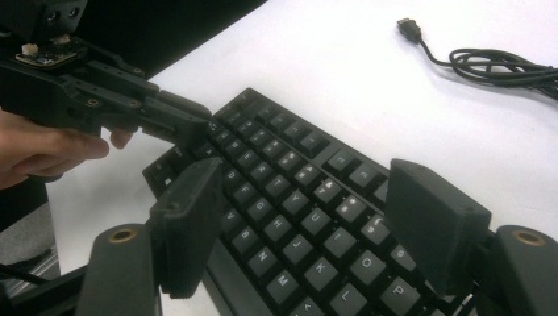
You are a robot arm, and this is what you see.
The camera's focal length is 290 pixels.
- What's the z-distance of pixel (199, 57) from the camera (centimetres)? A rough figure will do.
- ~40 centimeters
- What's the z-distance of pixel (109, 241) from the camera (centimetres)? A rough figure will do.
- ~6 centimeters
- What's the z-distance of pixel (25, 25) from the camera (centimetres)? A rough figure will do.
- ~17 centimeters
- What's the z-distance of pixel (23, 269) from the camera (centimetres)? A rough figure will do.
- ~111 centimeters
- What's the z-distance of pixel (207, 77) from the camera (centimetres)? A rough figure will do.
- ~36 centimeters
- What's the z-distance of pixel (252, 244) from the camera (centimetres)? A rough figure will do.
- ~17 centimeters
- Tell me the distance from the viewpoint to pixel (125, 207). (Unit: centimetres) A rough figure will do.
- ~25 centimeters
